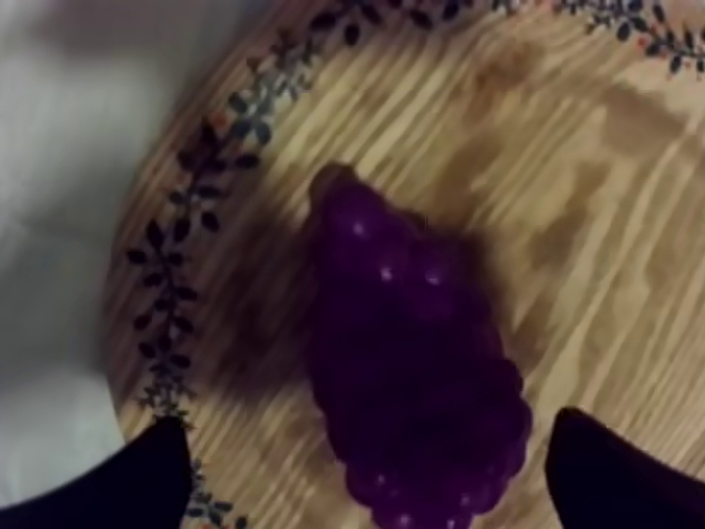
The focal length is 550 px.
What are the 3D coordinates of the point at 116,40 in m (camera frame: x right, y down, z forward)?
(-0.089, -0.085, 0.179)

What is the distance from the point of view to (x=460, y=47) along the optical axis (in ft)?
0.579

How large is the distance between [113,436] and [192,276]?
92 millimetres

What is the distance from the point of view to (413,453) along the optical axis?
16.7 centimetres

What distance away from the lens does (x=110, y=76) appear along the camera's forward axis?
0.182m

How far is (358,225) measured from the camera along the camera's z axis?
178 millimetres

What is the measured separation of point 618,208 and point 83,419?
0.243 metres

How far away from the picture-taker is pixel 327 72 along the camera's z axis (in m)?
0.178

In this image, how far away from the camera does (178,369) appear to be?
197 mm

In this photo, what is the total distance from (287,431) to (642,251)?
15.9 cm

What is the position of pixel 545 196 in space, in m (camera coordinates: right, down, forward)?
(0.071, -0.025, 0.190)

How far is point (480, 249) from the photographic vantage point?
19.5cm

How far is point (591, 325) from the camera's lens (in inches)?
7.91

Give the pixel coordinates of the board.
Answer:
(618, 197)

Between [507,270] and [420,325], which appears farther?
[507,270]

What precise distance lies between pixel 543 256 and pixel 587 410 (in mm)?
71
